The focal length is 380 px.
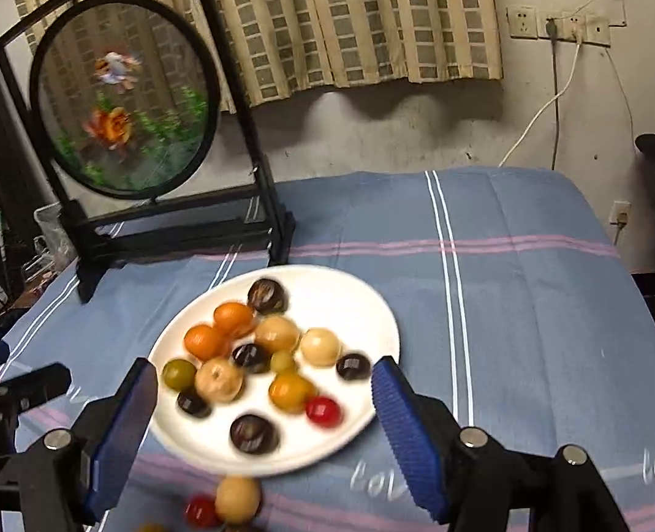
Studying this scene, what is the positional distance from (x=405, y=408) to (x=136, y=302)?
19.45 inches

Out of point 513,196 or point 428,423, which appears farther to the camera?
point 513,196

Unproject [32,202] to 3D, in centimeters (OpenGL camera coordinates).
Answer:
(-126.2, 28.5, -124.3)

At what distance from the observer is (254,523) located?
0.794ft

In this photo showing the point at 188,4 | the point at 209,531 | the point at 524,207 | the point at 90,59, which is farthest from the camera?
the point at 188,4

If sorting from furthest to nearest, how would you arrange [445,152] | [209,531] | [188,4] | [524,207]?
[445,152] > [188,4] > [524,207] > [209,531]

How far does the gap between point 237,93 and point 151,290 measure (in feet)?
1.003

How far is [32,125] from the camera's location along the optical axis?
0.410 m

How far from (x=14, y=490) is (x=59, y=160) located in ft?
1.854

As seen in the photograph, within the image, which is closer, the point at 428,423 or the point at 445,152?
the point at 428,423

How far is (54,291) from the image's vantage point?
1.805 feet

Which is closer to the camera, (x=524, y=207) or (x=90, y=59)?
(x=90, y=59)

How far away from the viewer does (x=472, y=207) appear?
49.9 centimetres

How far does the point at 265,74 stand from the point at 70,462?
3.160 feet

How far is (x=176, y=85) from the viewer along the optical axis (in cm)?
39.5

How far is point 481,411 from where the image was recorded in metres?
0.284

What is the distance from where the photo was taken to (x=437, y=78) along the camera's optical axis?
78.2 centimetres

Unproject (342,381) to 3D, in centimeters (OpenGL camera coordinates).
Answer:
(1.6, -10.7, -33.9)

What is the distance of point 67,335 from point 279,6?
0.883 m

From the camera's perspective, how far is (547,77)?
0.832 metres

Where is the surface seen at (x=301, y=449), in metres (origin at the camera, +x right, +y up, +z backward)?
(-0.017, -0.152, -0.285)

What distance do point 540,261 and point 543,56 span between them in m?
0.785

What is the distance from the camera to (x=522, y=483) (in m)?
0.069
